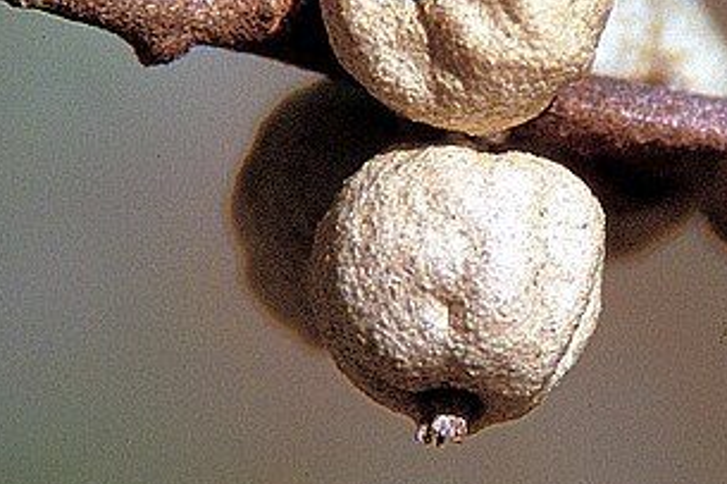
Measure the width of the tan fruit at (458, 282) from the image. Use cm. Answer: Approx. 1.2 cm
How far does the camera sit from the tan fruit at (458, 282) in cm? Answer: Approx. 10.0 cm
